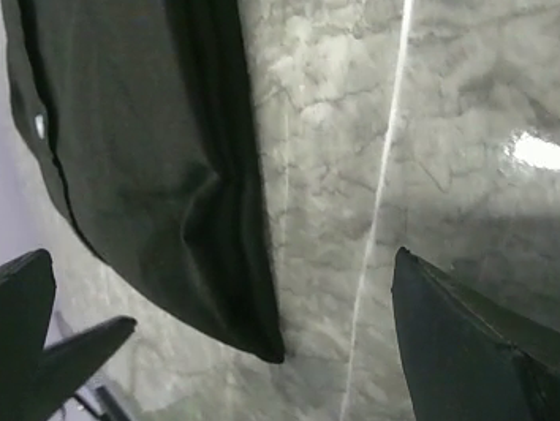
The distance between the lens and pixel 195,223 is 0.224 m.
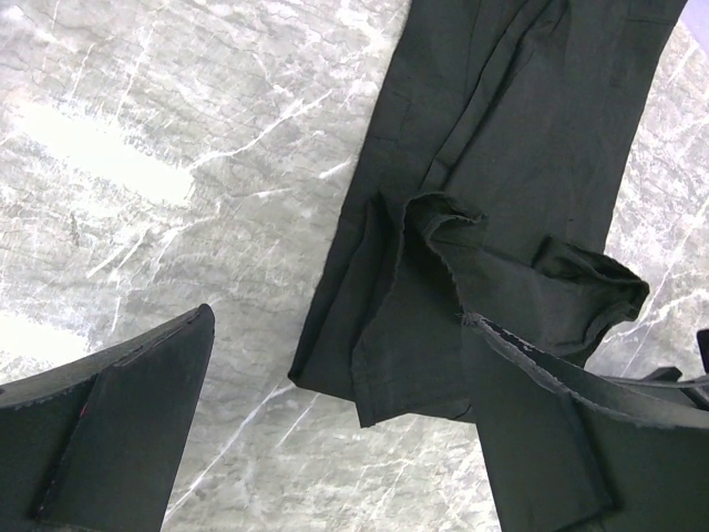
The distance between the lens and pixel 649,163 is 0.443 m.
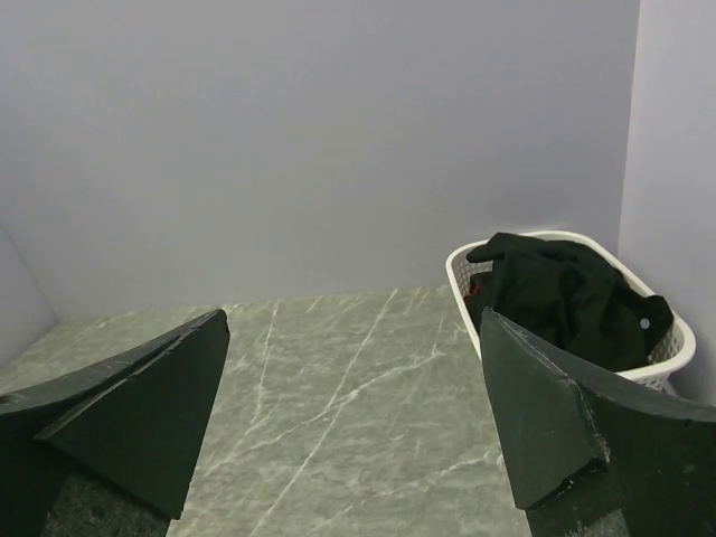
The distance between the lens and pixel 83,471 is 0.076 m.
